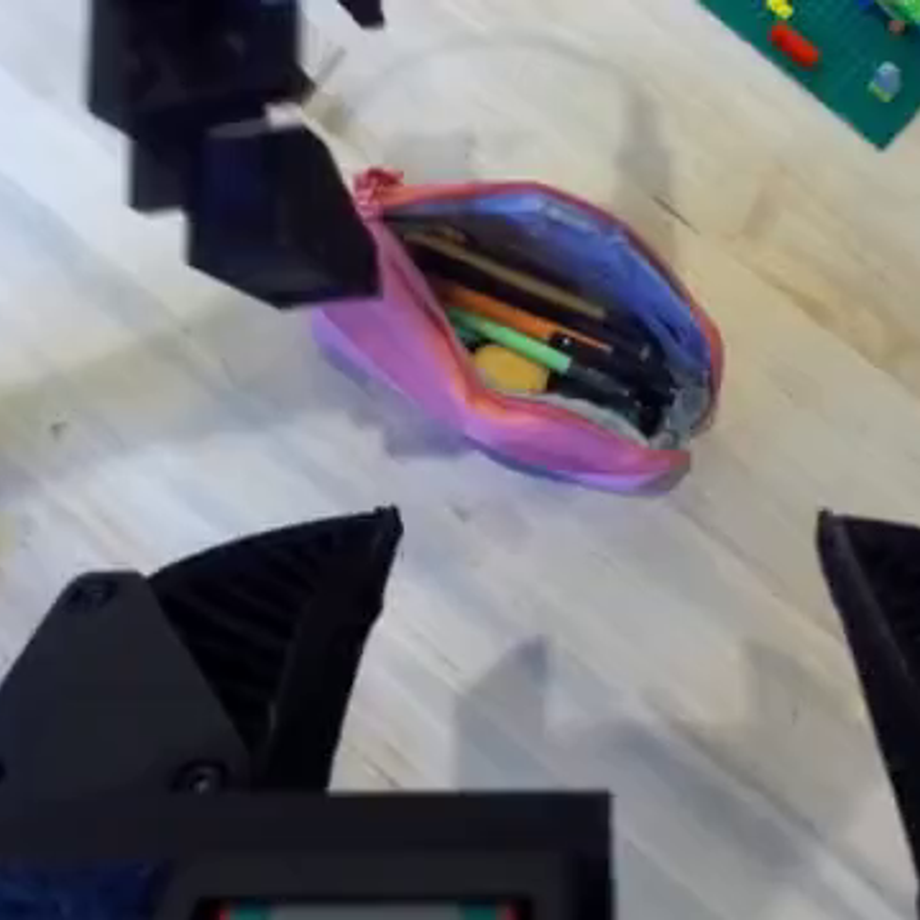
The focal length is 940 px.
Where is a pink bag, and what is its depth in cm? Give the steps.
Pixel: (550, 433)
Edge pixels: (484, 447), (569, 195)
Apparent size = sqrt((569 - 484)^2 + (447 - 195)^2) = 266 px
Physical size ≈ 12.5 cm
Distance = focal length * physical size / apparent size = 940 * 12.5 / 266 = 44.2 cm
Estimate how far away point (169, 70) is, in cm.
25.0
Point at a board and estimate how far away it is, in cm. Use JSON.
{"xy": [875, 113], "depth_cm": 56.1}
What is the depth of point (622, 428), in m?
0.428
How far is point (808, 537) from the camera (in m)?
0.505
